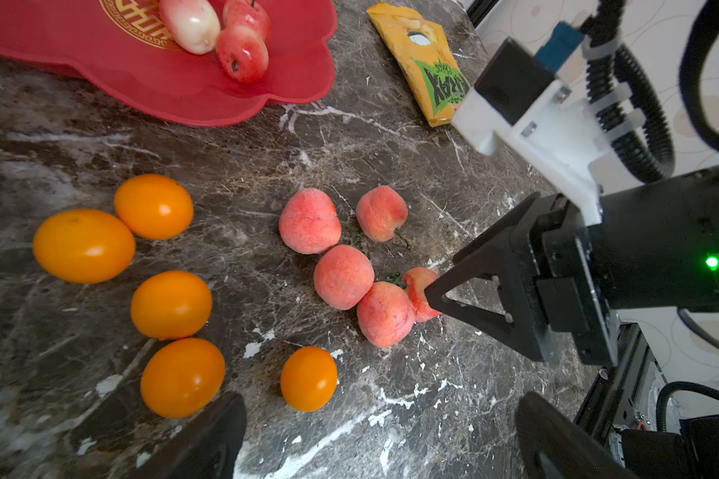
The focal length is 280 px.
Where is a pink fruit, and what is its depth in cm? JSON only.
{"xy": [343, 273], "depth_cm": 18.0}
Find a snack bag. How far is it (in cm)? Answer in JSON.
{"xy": [415, 38], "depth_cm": 38.4}
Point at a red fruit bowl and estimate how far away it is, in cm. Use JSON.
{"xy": [107, 40], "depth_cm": 18.1}
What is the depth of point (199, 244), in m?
0.174
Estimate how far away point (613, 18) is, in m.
0.118
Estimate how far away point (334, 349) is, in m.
0.200
